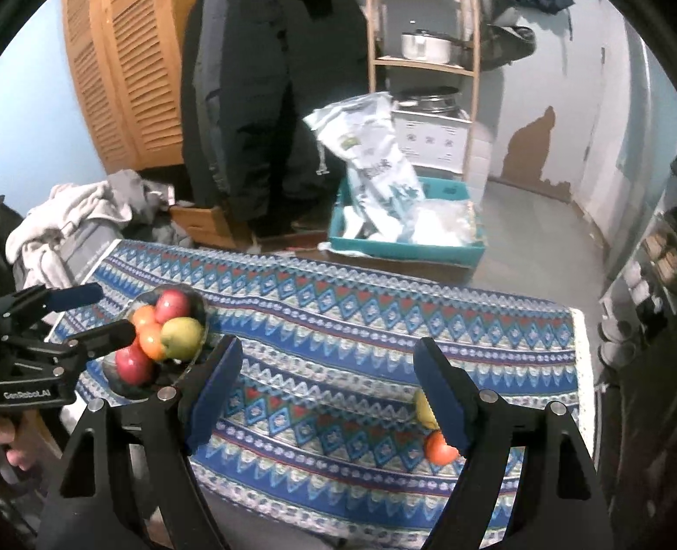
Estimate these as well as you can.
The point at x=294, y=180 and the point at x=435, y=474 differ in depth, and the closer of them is the point at x=435, y=474.
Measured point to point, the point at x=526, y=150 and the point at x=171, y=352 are 181.9 centimeters apart.
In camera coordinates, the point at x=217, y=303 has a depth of 46.3 centimeters.
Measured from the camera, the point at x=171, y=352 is 33.6 centimeters away.
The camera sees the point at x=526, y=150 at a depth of 118.0 centimeters.
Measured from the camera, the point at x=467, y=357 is 36.9 centimeters away.
